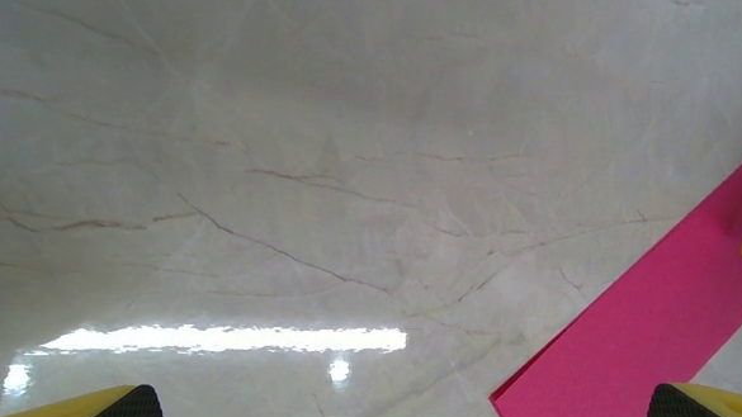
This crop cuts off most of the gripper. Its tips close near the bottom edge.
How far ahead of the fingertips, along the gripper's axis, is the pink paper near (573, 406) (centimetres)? 8.9 cm from the fingertips.
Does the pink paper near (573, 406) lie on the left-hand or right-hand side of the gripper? Confirmed: right.
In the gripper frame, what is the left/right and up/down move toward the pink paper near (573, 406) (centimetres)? Move the gripper 7.5 cm right and 9.2 cm down.
